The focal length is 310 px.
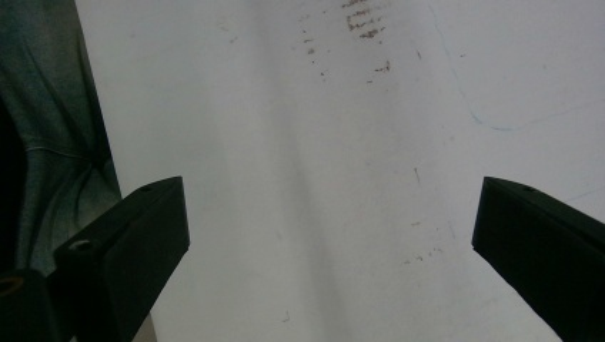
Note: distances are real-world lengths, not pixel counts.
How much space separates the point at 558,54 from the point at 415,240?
213 millimetres

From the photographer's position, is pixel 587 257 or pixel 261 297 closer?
pixel 587 257

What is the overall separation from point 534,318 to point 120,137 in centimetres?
36.9

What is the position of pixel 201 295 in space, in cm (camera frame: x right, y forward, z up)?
(-7.9, 24.3, -9.8)

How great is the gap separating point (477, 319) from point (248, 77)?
0.274 metres

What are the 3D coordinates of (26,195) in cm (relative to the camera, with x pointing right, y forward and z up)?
(-28.8, 32.2, -2.6)

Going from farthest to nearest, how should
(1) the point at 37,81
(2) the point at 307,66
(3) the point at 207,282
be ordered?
(1) the point at 37,81 > (2) the point at 307,66 > (3) the point at 207,282

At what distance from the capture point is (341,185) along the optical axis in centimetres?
25.7

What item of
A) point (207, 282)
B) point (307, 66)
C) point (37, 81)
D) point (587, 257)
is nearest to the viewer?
point (587, 257)

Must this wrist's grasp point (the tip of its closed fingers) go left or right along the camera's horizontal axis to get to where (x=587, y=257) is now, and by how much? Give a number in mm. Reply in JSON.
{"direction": "right", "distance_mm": 49}

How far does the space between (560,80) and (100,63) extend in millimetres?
401

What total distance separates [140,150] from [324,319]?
0.663ft

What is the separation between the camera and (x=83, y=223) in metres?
0.336

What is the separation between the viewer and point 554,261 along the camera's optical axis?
7.1 cm

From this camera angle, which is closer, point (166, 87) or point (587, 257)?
point (587, 257)

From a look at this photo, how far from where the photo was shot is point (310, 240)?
0.251 metres

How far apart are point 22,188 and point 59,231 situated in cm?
5.7

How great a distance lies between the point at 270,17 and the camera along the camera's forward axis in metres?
0.270

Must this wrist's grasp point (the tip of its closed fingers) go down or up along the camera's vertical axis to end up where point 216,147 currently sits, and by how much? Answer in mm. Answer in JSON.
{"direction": "up", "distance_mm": 26}

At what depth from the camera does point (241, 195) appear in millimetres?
253

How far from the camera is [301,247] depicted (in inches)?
9.84

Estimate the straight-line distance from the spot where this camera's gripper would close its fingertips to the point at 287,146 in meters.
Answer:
0.150

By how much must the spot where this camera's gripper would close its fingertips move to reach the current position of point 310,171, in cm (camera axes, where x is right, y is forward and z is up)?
(-0.2, 14.5, 0.6)

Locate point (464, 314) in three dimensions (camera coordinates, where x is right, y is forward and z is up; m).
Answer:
(0.131, 0.248, -0.116)

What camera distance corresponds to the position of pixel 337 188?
0.256 metres

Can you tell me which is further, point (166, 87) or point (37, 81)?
point (37, 81)

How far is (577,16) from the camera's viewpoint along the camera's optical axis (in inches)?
11.07
